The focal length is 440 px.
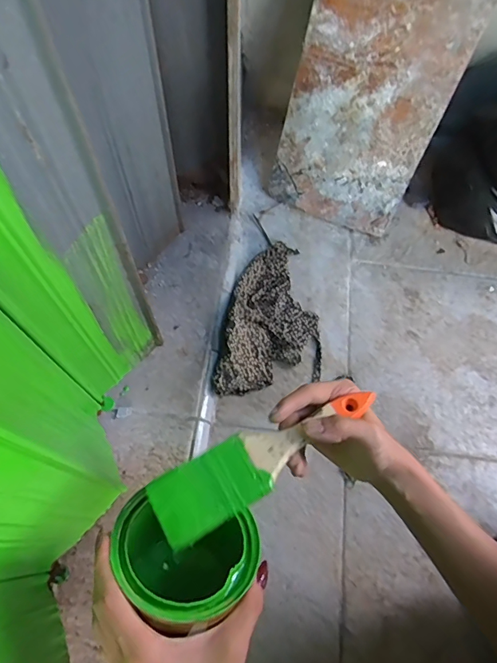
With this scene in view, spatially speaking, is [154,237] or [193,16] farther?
[154,237]

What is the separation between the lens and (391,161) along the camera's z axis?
0.678 m

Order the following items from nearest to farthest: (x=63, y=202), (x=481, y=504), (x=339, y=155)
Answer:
1. (x=63, y=202)
2. (x=481, y=504)
3. (x=339, y=155)

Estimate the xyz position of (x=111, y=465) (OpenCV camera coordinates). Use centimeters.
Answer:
(-15.2, 14.9, 49.4)

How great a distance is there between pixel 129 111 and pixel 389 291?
1.516ft

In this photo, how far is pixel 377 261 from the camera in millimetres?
729

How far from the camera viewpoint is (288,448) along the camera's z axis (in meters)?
0.332

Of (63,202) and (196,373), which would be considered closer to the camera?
(63,202)

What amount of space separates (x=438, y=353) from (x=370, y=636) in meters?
0.381

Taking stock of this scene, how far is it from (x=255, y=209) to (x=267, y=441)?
1.694 ft

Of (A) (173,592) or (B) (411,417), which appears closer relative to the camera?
(A) (173,592)

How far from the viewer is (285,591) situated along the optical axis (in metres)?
0.521

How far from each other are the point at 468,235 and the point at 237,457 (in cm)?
61.3

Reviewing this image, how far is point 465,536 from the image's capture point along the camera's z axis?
0.372m

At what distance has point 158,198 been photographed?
1.859ft

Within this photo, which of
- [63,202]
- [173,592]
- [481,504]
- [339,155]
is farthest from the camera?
[339,155]

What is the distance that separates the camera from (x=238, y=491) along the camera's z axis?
31.5cm

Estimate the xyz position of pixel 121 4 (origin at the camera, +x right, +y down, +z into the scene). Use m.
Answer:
(-0.104, -0.269, 0.365)

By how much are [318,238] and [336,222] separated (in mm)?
43

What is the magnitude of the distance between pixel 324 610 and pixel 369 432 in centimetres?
30.6

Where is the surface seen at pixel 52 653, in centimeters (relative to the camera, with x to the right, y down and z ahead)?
(-18.3, 30.0, 41.2)

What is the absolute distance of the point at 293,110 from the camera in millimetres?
683

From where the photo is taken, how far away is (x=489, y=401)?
633mm
